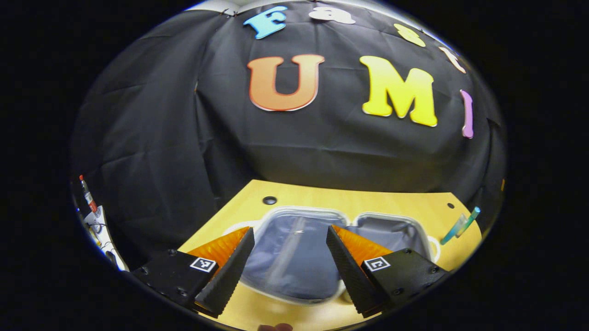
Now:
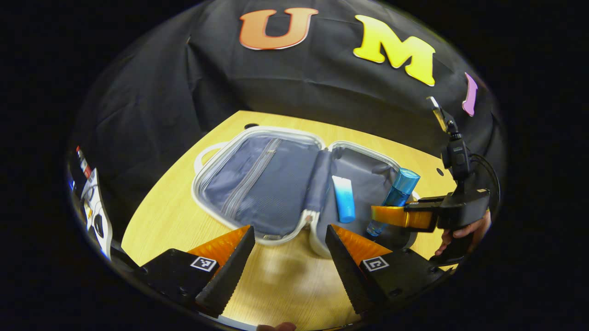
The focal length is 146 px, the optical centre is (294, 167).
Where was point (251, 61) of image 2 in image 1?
[264, 125]
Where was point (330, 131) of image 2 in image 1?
[347, 200]
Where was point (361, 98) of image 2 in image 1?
[373, 159]
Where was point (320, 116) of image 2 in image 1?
[335, 182]
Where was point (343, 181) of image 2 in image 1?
hidden
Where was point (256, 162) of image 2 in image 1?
[285, 242]
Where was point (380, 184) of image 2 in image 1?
[400, 239]
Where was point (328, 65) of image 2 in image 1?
[340, 130]
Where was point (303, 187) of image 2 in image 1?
hidden
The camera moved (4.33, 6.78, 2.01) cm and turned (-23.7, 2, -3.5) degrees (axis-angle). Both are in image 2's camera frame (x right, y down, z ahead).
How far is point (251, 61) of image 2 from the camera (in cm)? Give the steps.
Same point in image 1: (264, 125)
Lens distortion: too large to triangulate
Depth ≈ 37.5 cm
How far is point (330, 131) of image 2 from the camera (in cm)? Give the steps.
Same point in image 1: (347, 200)
Lens distortion: too large to triangulate
Depth ≈ 48.9 cm
